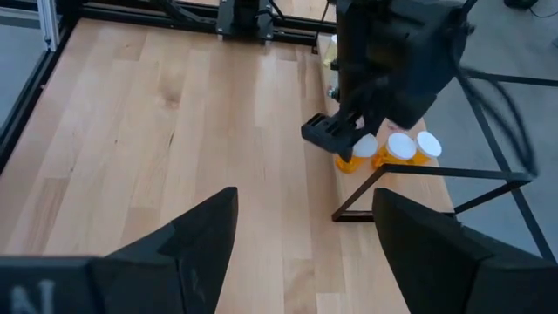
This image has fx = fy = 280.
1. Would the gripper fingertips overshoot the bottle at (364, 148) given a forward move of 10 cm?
No.
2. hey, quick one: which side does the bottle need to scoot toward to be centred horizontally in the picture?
Left.
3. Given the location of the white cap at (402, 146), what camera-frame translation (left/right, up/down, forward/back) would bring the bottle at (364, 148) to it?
6.3 cm to the right, 0.3 cm up and 1.9 cm forward.
